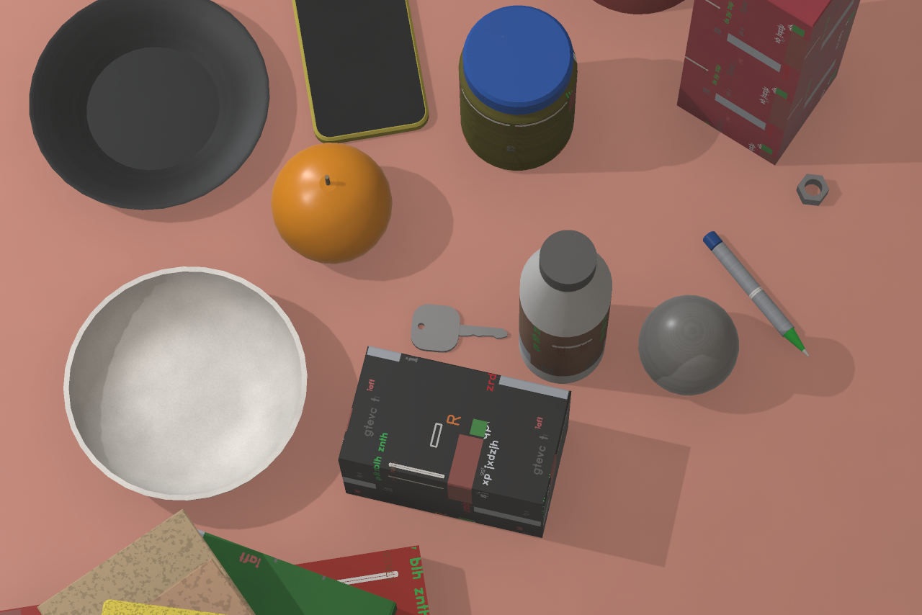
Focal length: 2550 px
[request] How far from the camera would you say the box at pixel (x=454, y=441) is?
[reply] 4.5 ft.
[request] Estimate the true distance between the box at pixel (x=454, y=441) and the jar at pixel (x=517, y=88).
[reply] 0.7 ft.
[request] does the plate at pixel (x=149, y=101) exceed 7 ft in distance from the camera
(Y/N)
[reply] N.
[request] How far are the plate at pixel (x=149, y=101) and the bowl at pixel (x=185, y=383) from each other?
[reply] 0.6 ft.
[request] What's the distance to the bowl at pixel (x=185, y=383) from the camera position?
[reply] 4.8 ft.
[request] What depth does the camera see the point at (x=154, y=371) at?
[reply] 4.8 ft.
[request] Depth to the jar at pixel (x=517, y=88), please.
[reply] 4.6 ft.
